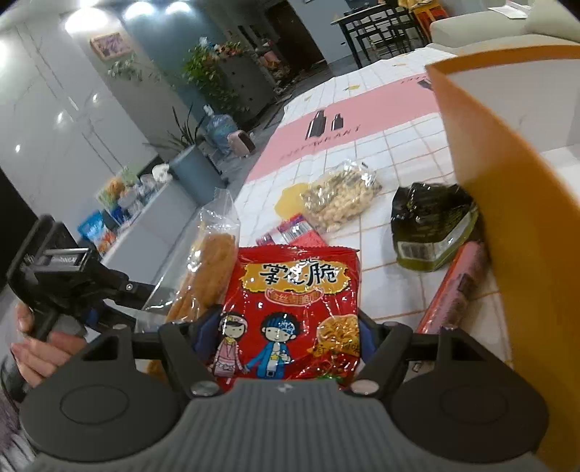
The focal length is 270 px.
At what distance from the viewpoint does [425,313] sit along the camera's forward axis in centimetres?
14.0

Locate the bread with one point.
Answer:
[207, 269]

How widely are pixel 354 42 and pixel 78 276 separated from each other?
4249 mm

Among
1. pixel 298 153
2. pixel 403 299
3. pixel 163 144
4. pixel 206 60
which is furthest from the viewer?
pixel 206 60

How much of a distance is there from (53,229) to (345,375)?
10.47 inches

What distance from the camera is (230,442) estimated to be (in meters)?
0.040

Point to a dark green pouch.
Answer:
[431,224]

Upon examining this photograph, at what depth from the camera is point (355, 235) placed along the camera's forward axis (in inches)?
9.22

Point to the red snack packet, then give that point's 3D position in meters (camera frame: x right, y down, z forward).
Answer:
(293, 305), at (0.003, 0.025, 0.113)

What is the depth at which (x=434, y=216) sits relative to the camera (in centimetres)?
17.1

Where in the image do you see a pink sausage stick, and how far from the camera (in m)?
[453, 283], 0.136 m

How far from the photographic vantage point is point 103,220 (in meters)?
1.513

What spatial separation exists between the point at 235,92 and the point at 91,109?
5.671 feet

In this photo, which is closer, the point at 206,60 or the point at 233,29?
the point at 206,60

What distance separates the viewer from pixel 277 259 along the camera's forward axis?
128mm

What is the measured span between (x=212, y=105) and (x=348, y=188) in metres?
3.052

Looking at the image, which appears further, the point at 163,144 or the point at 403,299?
the point at 163,144

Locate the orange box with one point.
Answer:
(515, 218)

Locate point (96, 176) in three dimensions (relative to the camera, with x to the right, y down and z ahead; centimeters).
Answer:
(-135.6, -50.5, 155.4)

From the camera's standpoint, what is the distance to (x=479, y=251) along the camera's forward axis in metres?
0.142

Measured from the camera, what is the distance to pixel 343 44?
12.532 ft

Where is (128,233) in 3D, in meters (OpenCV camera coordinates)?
(-0.948, -0.083, 1.441)
